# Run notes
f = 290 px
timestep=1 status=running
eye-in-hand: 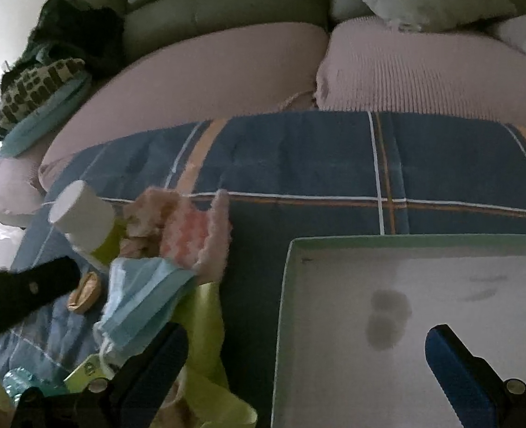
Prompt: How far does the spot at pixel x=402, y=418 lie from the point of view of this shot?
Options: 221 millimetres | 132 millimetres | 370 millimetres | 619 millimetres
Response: 132 millimetres

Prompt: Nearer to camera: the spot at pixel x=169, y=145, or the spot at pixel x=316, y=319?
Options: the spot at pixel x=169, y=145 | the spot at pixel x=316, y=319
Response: the spot at pixel x=316, y=319

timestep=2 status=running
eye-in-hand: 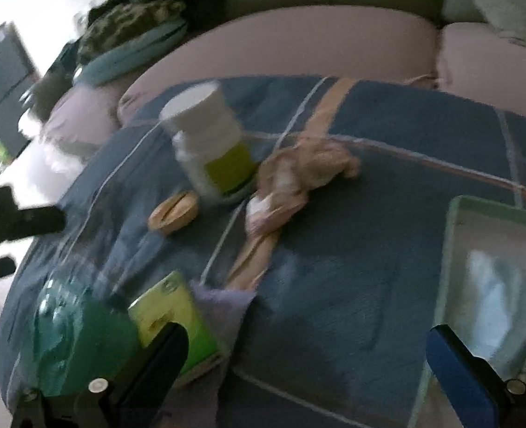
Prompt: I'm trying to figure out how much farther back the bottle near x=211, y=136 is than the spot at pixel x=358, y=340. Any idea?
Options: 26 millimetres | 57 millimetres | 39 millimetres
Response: 57 millimetres

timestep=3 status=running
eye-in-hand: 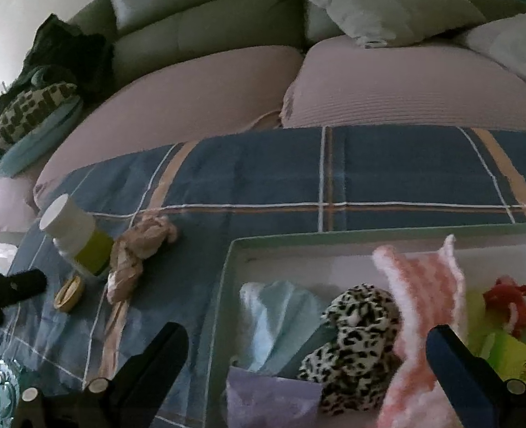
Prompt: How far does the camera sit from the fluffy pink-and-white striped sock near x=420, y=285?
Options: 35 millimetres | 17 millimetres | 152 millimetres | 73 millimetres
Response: 152 millimetres

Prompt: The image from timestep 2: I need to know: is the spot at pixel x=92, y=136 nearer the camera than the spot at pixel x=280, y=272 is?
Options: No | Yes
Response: No

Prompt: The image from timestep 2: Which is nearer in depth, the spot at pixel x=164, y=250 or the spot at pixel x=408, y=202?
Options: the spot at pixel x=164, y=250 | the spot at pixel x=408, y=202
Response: the spot at pixel x=408, y=202

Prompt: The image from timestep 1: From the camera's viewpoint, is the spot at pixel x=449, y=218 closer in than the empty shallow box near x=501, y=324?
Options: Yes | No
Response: No

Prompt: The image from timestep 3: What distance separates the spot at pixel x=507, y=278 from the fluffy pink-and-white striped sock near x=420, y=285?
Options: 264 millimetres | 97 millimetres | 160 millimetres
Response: 97 millimetres

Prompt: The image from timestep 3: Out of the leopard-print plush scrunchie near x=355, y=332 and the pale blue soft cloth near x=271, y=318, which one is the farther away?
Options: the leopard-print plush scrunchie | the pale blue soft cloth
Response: the pale blue soft cloth

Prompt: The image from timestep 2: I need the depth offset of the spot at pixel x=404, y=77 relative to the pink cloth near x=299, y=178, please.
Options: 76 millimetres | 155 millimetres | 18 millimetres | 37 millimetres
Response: 155 millimetres

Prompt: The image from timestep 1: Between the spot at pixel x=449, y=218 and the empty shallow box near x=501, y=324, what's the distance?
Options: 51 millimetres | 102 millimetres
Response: 102 millimetres

